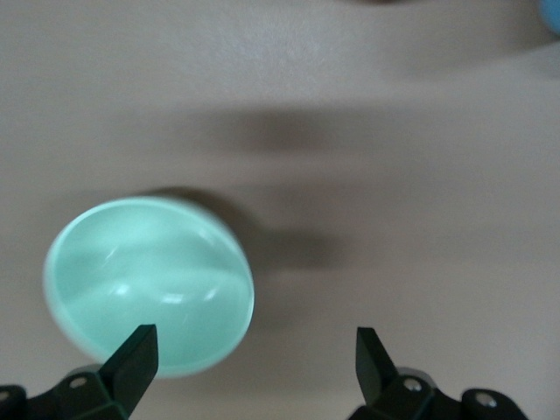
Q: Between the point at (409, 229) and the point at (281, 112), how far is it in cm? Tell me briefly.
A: Close to 13.4cm.
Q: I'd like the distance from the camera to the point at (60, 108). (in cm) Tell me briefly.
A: It's 23.1cm away.
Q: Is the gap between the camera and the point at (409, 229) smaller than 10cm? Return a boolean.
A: false
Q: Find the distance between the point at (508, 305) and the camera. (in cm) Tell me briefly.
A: The camera is 29.1cm from the point at (508, 305).
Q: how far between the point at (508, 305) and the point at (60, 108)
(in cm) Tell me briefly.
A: That's roughly 38.6cm.
